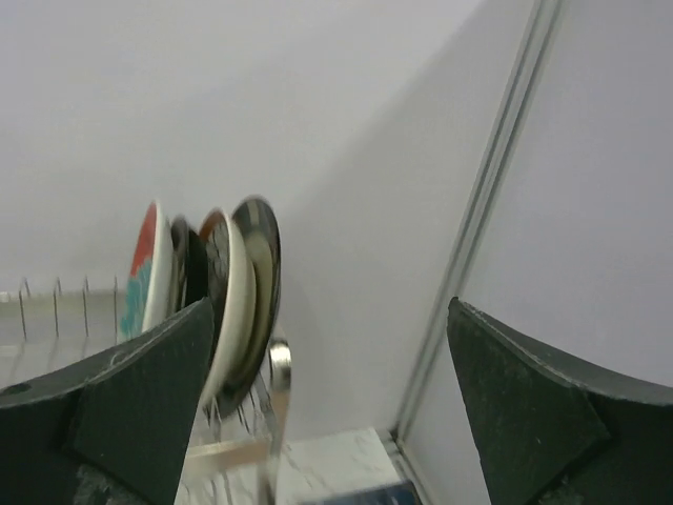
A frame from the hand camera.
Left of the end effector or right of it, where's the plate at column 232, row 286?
Left for the plate at column 232, row 286.
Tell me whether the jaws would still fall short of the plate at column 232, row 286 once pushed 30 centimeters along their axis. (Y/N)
N
